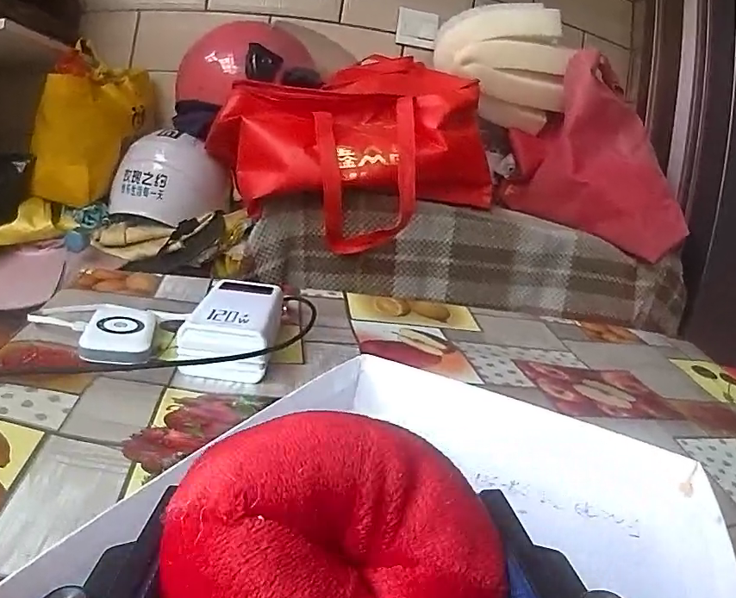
Question: Checking: how far is the surface at <112, 439> from the surface at <233, 345>, in millimetres? Just the number.
Answer: 126

Question: What distance separates the surface at <61, 187> from the camera, in millimetres? Just the number.
Answer: 761

Question: Guess how far the surface at <28, 593> is from the lens. [millimetres] Just the number.
Answer: 125

Question: Between the surface at <522, 476> and the surface at <233, 345>, which is nearer the lens?
Answer: surface at <522, 476>

Question: Tell me how much more distant the surface at <182, 39> is than the surface at <112, 439>. [millimetres] Just the number.
Answer: 678

